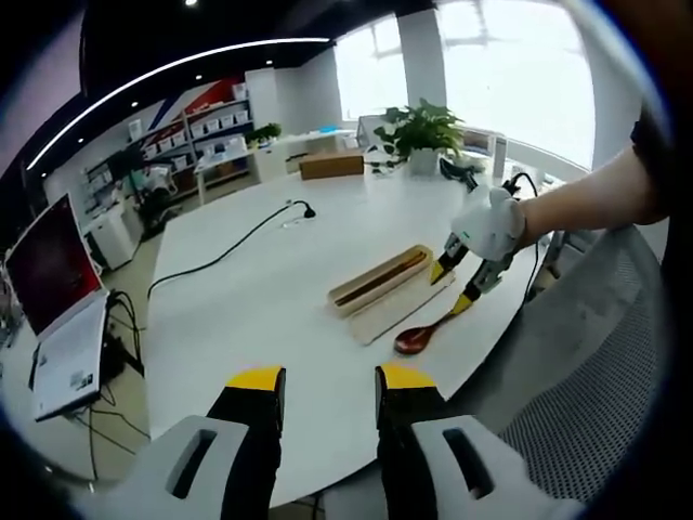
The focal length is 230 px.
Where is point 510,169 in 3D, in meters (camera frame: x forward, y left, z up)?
(1.102, -1.122, 0.617)

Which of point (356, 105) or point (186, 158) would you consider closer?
point (356, 105)

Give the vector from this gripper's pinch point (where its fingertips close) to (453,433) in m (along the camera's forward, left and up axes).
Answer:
(-0.073, -0.039, -0.004)

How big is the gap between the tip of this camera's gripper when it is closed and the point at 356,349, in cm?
22.0

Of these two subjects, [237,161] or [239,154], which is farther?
[237,161]

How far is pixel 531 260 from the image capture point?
427 millimetres

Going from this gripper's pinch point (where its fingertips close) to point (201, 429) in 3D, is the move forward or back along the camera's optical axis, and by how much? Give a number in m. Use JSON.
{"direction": "back", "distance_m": 0.075}

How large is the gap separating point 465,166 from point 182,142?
5629mm

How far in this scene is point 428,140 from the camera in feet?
2.850

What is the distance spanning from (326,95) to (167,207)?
3989 mm

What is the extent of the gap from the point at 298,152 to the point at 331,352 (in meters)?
4.596

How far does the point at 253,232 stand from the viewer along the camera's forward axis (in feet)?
2.199

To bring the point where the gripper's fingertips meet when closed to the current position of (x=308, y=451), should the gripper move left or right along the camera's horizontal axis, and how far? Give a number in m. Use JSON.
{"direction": "left", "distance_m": 0.036}

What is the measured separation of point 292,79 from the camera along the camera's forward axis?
4207 mm

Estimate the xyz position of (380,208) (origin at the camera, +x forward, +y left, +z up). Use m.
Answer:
(0.706, -0.129, 0.174)

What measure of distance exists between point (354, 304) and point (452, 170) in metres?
0.879

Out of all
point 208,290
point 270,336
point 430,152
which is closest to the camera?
point 270,336

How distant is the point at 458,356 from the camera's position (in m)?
0.288

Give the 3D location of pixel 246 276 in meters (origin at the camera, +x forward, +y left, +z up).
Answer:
(0.497, 0.215, -0.031)

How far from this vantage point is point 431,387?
0.267 ft

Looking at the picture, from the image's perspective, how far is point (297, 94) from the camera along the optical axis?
4469 mm

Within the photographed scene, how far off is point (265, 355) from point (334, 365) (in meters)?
0.111

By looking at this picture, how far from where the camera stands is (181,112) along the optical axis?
3488mm

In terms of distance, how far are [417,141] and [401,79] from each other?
2.742m

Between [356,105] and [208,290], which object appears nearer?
[208,290]

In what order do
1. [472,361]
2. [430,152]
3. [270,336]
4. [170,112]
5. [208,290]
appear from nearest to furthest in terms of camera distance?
[472,361]
[270,336]
[208,290]
[430,152]
[170,112]

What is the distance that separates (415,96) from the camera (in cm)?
234.1
